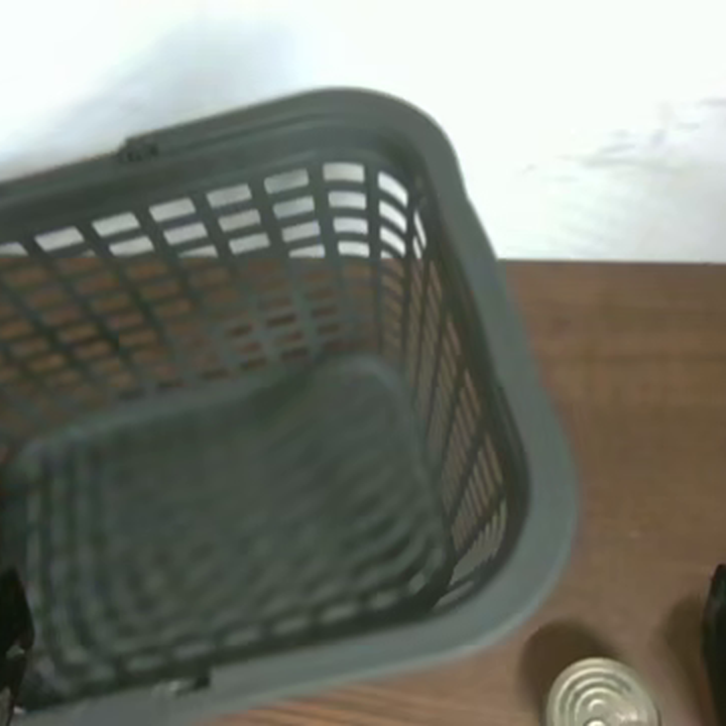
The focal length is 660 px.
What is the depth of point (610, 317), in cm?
60.4
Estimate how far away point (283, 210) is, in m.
0.432
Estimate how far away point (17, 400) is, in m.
0.526
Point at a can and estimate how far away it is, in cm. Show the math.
Pixel: (599, 696)
Edge pixels: (551, 691), (646, 691)
Span in the image = 646 - 551 = 95 px
Actual span ≈ 6.3 cm
Depth = focal length * actual span / span in the image = 660 * 6.3 / 95 = 43.8 cm
